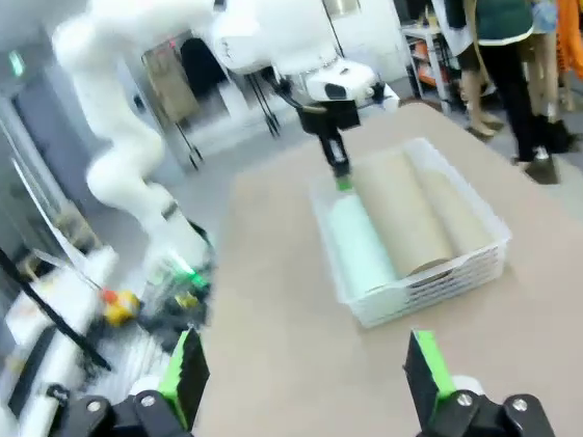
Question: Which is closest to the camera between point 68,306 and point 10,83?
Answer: Point 68,306.

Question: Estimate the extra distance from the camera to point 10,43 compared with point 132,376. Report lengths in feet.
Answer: ~7.2 feet.

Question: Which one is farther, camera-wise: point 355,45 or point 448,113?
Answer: Point 355,45.

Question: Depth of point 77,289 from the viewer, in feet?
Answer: ~3.7 feet.

